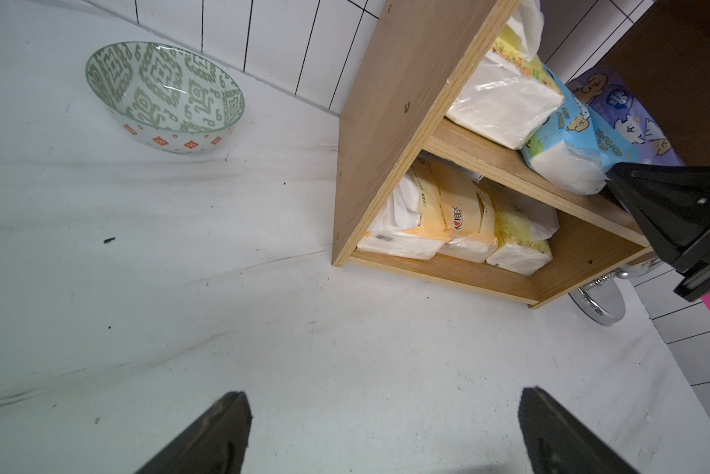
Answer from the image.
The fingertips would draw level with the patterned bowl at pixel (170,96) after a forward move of twenty-seven centimetres.
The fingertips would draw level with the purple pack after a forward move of twenty-seven centimetres.
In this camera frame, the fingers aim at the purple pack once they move up.
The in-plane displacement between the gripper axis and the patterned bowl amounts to twenty-two centimetres to the left and eight centimetres up.
